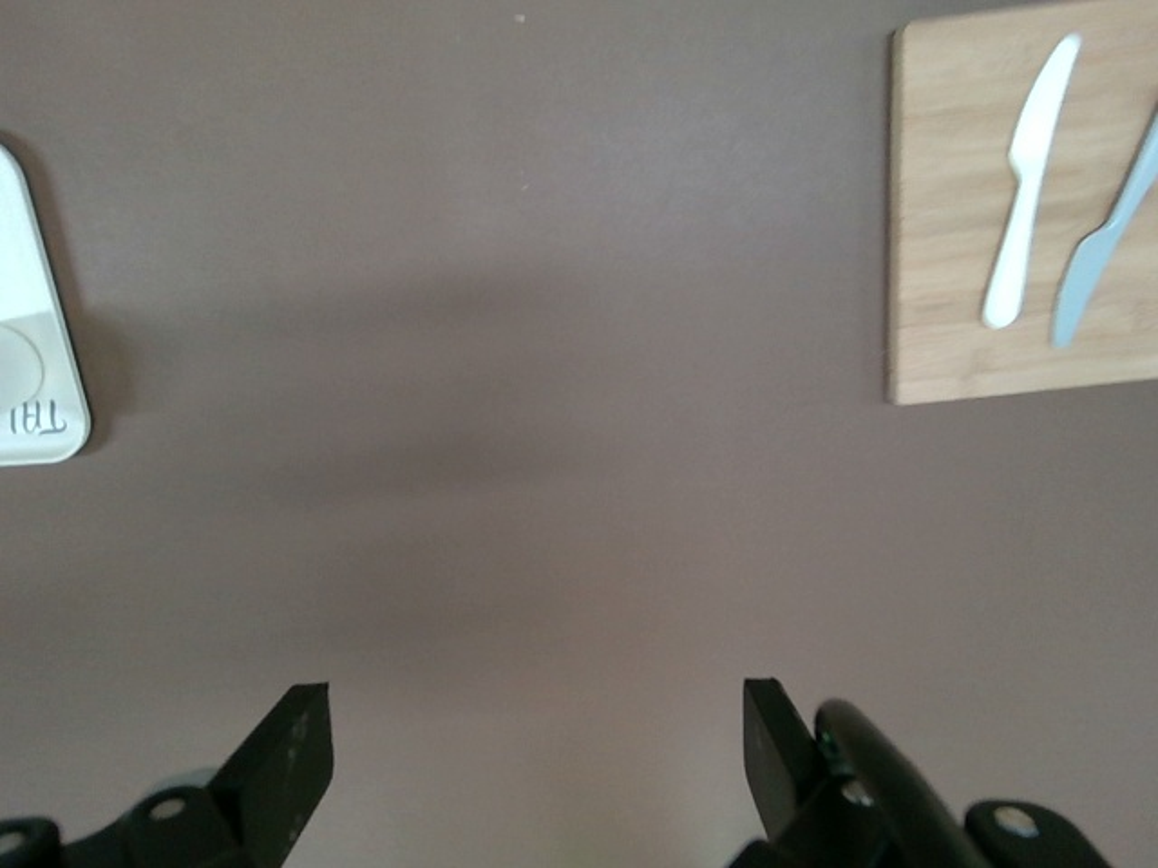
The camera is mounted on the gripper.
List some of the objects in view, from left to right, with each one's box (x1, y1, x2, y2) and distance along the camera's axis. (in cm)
- white plastic device: [0, 146, 90, 467]; 49.1 cm
- wooden cutting board: [890, 0, 1158, 403]; 42.9 cm
- white plastic knife: [982, 33, 1082, 329]; 43.9 cm
- light blue plastic knife: [1051, 114, 1158, 347]; 45.8 cm

